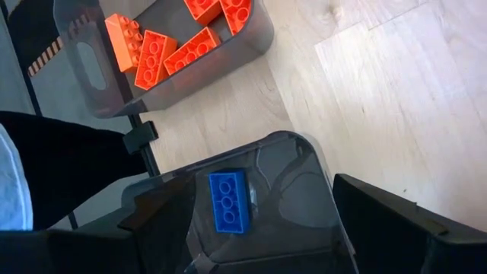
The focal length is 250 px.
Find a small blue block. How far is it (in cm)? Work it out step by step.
Pixel: (227, 182)
Edge pixels: (227, 172), (232, 233)
Size in pixels = sqrt((232 - 227)^2 + (233 - 172)^2) = 61 px
Actual size ≈ 6.5 cm
Depth = focal length * actual size / size in pixels = 250 * 6.5 / 61 = 26.6 cm
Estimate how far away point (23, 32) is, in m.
1.721
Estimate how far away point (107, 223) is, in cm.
6.0
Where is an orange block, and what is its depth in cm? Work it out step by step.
Pixel: (122, 27)
Edge pixels: (119, 14), (136, 68)
Size in pixels = sqrt((136 - 119)^2 + (68 - 14)^2) = 57 px
Actual size ≈ 6.6 cm
Depth = focal length * actual size / size in pixels = 250 * 6.6 / 57 = 28.9 cm
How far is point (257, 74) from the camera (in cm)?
26.0
